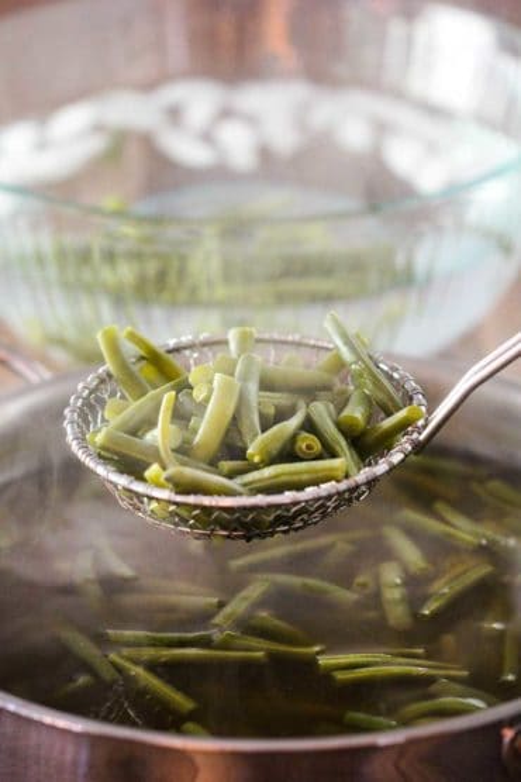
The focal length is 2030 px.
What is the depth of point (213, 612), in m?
0.755
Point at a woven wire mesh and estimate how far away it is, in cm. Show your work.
Position in the image: (234, 507)
Endpoints: (73, 451), (411, 451)
Size in pixels = 411 − 73 = 338 px
True size ≈ 12.4 cm
Depth = focal length × true size ÷ size in pixels = 2030 × 12.4 ÷ 338 = 74.5 cm
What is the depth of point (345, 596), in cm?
76.4
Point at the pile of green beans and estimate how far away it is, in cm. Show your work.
Position in the image: (247, 414)
Endpoints: (106, 414), (421, 414)
Size in pixels = 421 − 106 = 315 px
True size ≈ 11.5 cm
Depth = focal length × true size ÷ size in pixels = 2030 × 11.5 ÷ 315 = 74.1 cm
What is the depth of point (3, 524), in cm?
79.8
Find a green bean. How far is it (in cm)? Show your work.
Position in the image: (189, 655)
Endpoints: (118, 653), (266, 657)
Size in pixels = √((266 − 118)² + (657 − 653)²) = 148 px
True size ≈ 5.3 cm
Depth = focal length × true size ÷ size in pixels = 2030 × 5.3 ÷ 148 = 72.7 cm
